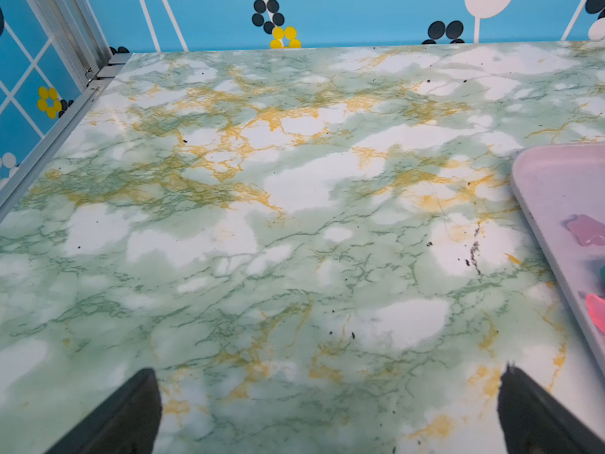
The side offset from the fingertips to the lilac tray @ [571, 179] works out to 17.7 cm to the right.
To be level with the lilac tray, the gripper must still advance 16.1 cm.
